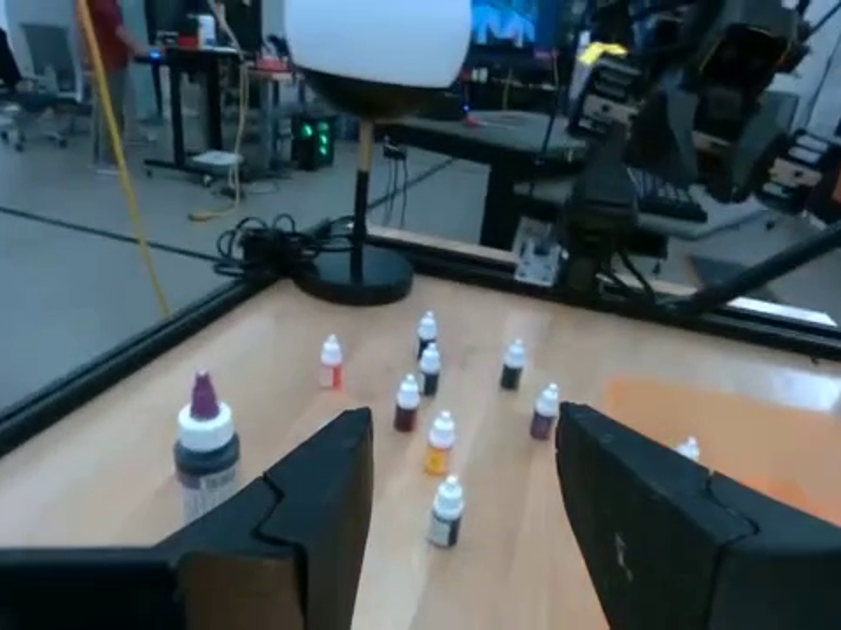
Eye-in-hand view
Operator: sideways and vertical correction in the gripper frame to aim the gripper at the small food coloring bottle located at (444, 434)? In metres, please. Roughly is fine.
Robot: right by 0.01 metres, then down by 0.16 metres
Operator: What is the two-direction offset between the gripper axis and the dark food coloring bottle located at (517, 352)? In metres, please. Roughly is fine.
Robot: right by 0.09 metres, then down by 0.15 metres
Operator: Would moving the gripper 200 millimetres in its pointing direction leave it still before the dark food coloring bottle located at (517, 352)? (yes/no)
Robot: yes
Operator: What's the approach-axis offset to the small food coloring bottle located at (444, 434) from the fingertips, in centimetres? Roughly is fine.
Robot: 26 centimetres
